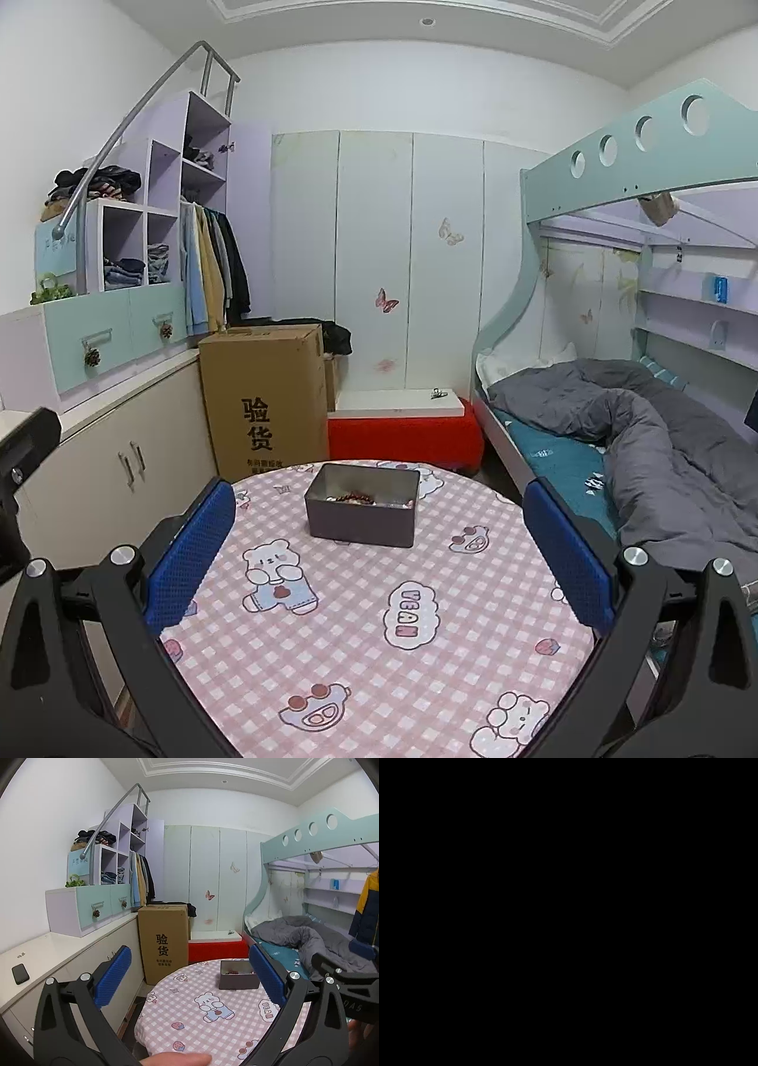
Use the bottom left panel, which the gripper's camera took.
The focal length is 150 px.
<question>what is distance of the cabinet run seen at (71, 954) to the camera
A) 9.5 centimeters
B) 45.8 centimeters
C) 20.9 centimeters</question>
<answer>B</answer>
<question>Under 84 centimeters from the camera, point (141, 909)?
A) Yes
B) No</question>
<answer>B</answer>
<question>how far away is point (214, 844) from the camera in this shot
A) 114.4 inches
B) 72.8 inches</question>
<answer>B</answer>
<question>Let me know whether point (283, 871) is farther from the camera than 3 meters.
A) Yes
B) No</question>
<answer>B</answer>
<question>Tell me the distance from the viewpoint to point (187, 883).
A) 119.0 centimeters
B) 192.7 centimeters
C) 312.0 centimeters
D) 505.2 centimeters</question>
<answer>B</answer>
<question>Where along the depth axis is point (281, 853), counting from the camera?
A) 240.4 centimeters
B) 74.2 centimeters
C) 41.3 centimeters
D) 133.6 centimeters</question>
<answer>D</answer>
